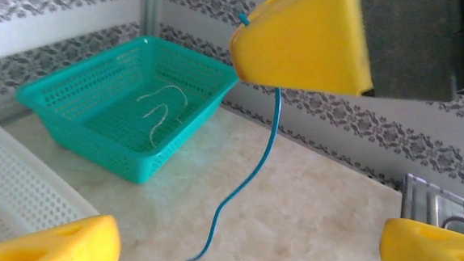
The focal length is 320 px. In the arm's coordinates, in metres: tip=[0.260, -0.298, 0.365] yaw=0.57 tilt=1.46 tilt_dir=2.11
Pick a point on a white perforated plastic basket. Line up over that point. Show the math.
White perforated plastic basket: pixel (34, 199)
Going straight down, the gripper lands: below the image
Gap right in the image ≈ -0.215 m
Gap up in the image ≈ 0.217 m
Image right, in the arm's axes = (cos(yaw), sin(yaw)) = (cos(0.57), sin(0.57)) = (0.842, 0.540)
Image up, in the arm's axes = (-sin(yaw), cos(yaw)) = (-0.540, 0.842)
Move = gap right × image right + gap up × image up = -0.215 × (0.842, 0.540) + 0.217 × (-0.540, 0.842) = (-0.298, 0.067) m
Goal = tip + move = (0.260, -0.298) + (-0.298, 0.067) = (-0.038, -0.231) m
Length of the move = √((-0.298)² + 0.067²) = 0.305 m
Lined up before the move (within 0.02 m)? 0.305 ≥ 0.02, so no
